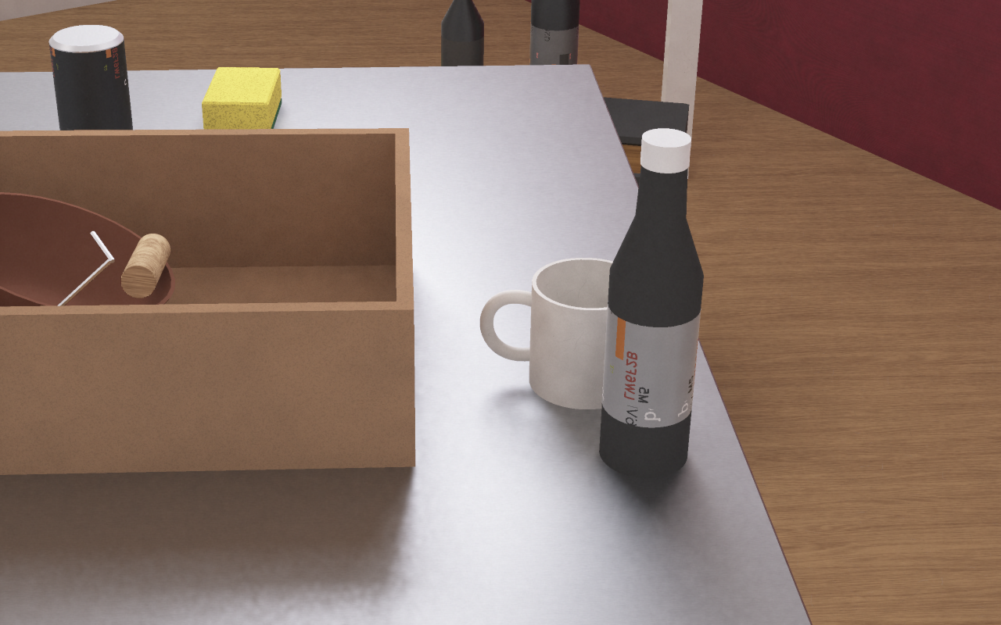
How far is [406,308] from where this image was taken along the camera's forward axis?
1002 mm

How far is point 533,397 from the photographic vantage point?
113.8 centimetres

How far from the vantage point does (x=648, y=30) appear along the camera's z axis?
450.2 cm

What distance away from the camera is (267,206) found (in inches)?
50.25

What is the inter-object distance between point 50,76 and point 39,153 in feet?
1.550

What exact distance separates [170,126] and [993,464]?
172.0 cm

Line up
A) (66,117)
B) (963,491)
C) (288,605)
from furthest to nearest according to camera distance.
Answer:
1. (963,491)
2. (66,117)
3. (288,605)

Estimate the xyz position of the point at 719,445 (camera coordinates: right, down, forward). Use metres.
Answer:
(0.150, 0.091, 1.088)

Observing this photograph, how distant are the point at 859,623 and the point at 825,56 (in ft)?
6.468

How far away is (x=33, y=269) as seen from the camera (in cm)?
117.5

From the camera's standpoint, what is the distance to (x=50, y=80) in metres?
1.675

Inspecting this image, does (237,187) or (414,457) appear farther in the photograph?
(237,187)

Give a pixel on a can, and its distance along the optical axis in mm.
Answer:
[91,79], 1423 mm

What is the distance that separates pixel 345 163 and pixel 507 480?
13.37 inches

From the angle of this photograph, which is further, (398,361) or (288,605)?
(398,361)

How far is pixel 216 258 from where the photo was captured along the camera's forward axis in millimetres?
1296

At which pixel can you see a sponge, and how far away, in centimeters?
(242, 98), 153.5 centimeters

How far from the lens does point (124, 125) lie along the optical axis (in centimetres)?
146.4

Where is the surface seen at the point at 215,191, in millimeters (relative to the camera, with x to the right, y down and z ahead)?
(-228, -97, 1267)
